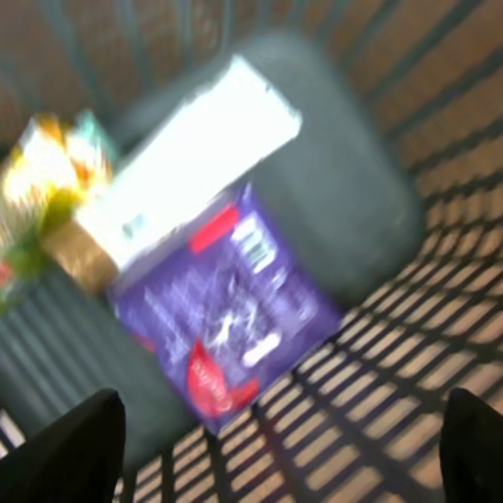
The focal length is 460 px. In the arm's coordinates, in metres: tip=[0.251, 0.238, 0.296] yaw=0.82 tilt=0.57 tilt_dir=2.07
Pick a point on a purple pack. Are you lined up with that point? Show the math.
Purple pack: at (225, 309)
Where the gripper would land: (207, 326)
Error right in the image ≈ 0.012 m
Error up in the image ≈ 0.012 m
Image right, in the arm's axes = (cos(yaw), sin(yaw)) = (cos(0.82), sin(0.82)) = (0.682, 0.731)
Image up, in the arm's axes = (-sin(yaw), cos(yaw)) = (-0.731, 0.682)
Move = error right × image right + error up × image up = 0.012 × (0.682, 0.731) + 0.012 × (-0.731, 0.682) = (-0.001, 0.017) m
Goal = tip + move = (0.251, 0.238) + (-0.001, 0.017) = (0.250, 0.255) m
Length of the move = √((-0.001)² + 0.017²) = 0.017 m
Lined up (within 0.02 m)? 0.017 < 0.02, so yes
